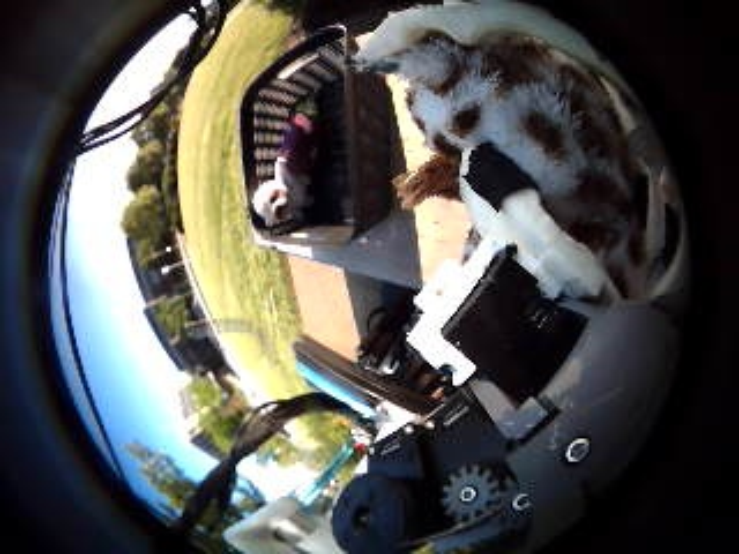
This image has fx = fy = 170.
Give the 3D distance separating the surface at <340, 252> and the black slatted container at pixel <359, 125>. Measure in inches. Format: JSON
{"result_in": 11.7}
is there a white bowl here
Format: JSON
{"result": false}
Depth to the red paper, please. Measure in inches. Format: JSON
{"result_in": null}
